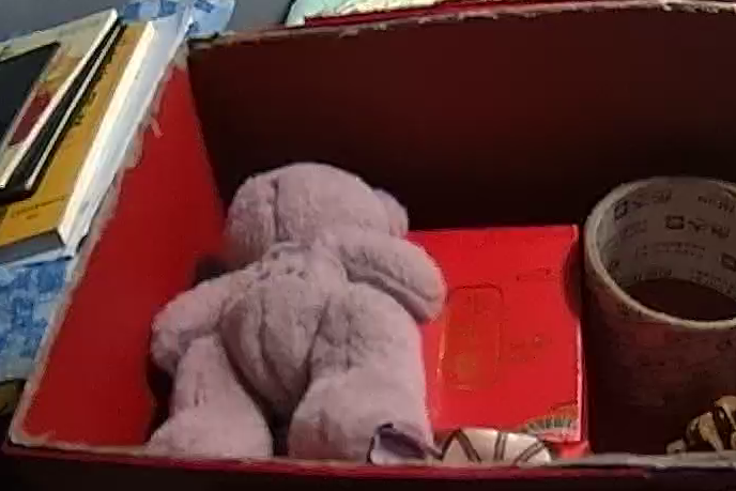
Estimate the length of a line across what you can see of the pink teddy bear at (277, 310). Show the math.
Real size ≈ 9.2 cm
Edges: (163, 308), (436, 314)
Apparent size = √((436 − 163)² + (314 − 308)²) = 273 px
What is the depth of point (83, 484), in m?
0.196
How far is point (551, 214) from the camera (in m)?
0.333
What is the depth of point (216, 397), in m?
0.242
